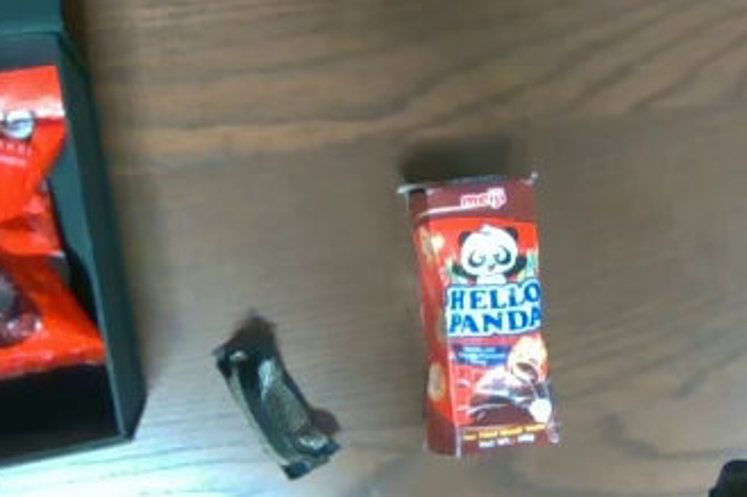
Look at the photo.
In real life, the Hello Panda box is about 139 mm long.
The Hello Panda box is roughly 63 mm across.
